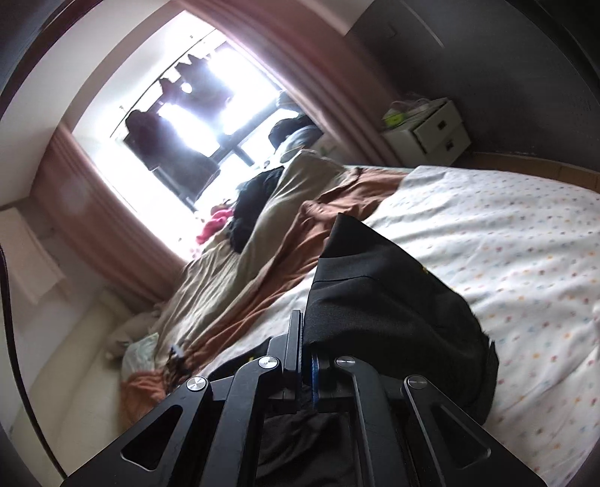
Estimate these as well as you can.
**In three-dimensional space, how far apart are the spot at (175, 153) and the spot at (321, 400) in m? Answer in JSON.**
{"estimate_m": 1.89}

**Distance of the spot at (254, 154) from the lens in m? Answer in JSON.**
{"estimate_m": 2.10}

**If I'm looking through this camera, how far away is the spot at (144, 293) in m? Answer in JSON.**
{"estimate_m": 1.39}

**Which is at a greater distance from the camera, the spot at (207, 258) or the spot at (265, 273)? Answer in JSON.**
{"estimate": "spot at (207, 258)"}

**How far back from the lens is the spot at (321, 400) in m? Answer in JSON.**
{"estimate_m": 0.07}

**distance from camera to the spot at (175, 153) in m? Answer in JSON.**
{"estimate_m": 1.44}

